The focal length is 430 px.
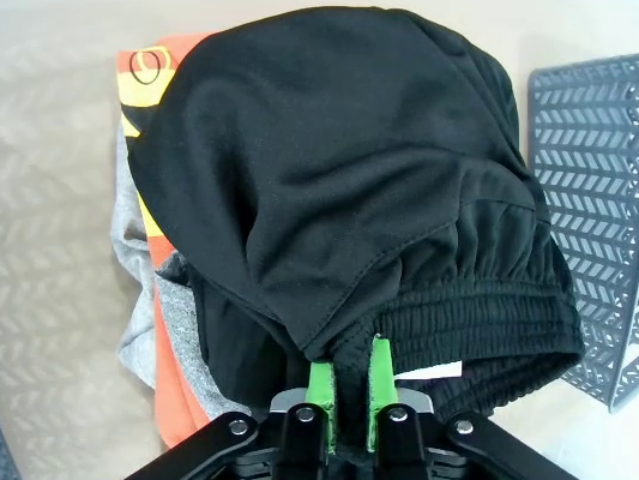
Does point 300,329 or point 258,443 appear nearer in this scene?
point 258,443

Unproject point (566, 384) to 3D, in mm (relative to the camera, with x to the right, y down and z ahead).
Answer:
(312, 187, 470)

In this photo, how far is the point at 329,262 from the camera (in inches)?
5.33

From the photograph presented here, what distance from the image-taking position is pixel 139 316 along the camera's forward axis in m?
0.211

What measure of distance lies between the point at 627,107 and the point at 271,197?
27.0cm

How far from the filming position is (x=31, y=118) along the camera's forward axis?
196mm

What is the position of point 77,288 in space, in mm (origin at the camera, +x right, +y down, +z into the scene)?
(-141, 29, 225)

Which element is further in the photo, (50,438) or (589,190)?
(589,190)

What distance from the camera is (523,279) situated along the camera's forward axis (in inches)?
6.83

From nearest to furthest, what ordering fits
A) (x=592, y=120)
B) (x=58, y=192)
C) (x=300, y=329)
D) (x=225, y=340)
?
(x=300, y=329)
(x=225, y=340)
(x=58, y=192)
(x=592, y=120)

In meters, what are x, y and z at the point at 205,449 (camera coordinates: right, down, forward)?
(-0.026, 0.047, 0.088)

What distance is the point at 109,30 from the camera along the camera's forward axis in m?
0.204

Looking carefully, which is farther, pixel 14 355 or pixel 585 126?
pixel 585 126

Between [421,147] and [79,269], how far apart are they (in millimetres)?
196

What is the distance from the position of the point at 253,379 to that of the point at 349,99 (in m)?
0.110

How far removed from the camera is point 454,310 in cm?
16.3

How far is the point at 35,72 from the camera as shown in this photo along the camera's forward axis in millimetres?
191

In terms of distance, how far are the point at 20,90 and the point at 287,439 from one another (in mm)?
224

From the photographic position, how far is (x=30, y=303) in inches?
8.45

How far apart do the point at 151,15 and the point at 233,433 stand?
0.221 m

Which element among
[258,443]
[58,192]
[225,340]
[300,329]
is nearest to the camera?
[258,443]

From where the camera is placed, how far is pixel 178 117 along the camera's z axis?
14.1 cm

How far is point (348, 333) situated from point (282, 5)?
0.673 feet
